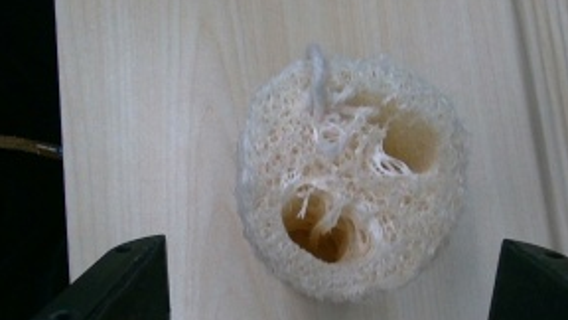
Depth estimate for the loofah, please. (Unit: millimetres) 105
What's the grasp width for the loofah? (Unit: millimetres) 56
